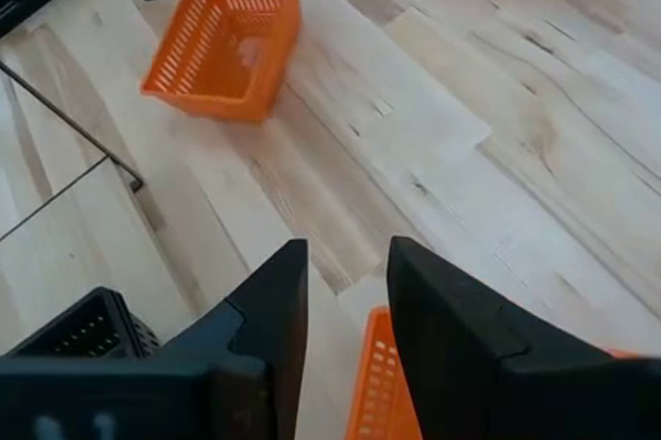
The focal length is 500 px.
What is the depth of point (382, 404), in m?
0.310
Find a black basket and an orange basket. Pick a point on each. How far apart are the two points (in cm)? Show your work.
Black basket: pixel (96, 331), depth ≈ 32.2 cm
Orange basket: pixel (228, 41), depth ≈ 52.4 cm
Offset in the image plane ≈ 24.9 cm
Depth offset = 52.4 − 32.2 = 20.2 cm
Straight-line distance = √(offset in the image plane² + depth offset²) = √(24.9² + 20.2²) = 32.1 cm
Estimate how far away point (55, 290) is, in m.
0.400
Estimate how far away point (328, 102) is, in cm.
44.9
